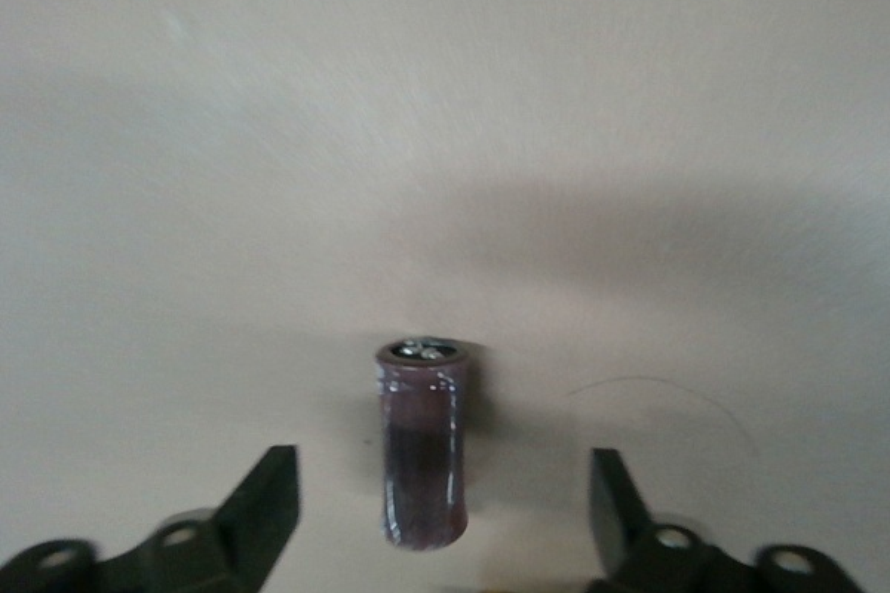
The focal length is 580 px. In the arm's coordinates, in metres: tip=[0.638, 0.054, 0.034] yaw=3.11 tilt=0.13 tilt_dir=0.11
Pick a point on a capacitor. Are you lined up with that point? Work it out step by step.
Capacitor: pixel (424, 441)
Going straight down, the gripper lands at: (452, 461)
Error right in the picture ≈ -0.007 m
Error up in the picture ≈ 0.008 m
Picture right, in the arm's axes = (cos(yaw), sin(yaw)) = (cos(3.11), sin(3.11)) = (-1.000, 0.032)
Picture up, in the arm's axes = (-sin(yaw), cos(yaw)) = (-0.032, -1.000)
Move = error right × picture right + error up × picture up = -0.007 × (-1.000, 0.032) + 0.008 × (-0.032, -1.000) = (0.007, -0.008) m
Goal = tip + move = (0.638, 0.054) + (0.007, -0.008) = (0.645, 0.046) m
Length of the move = √(0.007² + (-0.008)²) = 0.011 m
Lined up (within 0.02 m)? 0.011 < 0.02, so yes
